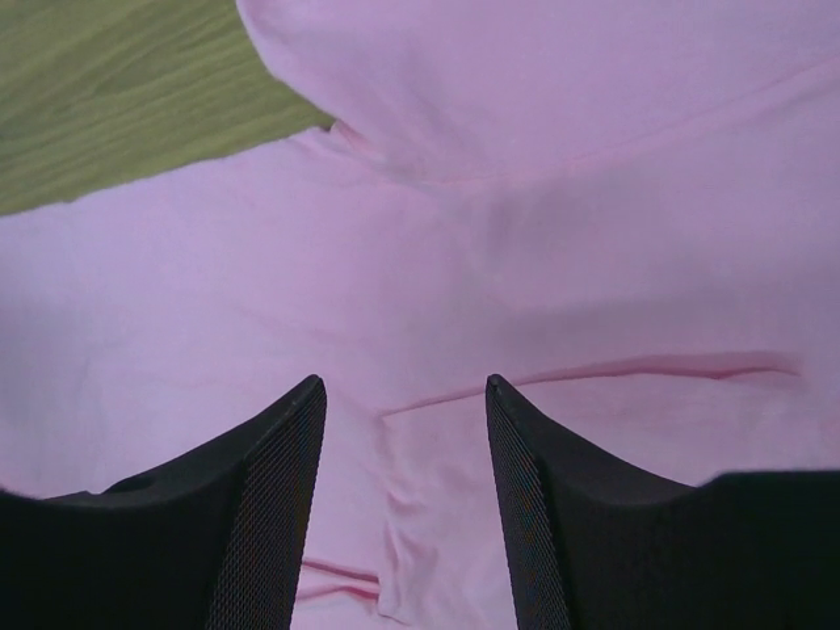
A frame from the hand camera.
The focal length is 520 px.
the pink cloth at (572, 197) L/R of the jaws: Right
TCP approach offset of the pink cloth: 8.6 cm
